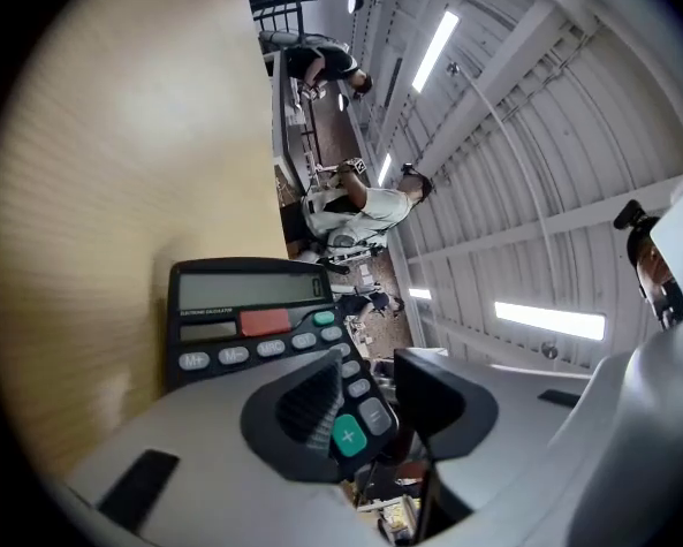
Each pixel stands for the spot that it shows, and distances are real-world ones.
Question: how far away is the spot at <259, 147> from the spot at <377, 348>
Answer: 4.13 meters

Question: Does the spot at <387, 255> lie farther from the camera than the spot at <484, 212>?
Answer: yes

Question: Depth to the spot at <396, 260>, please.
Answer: 3.83 meters

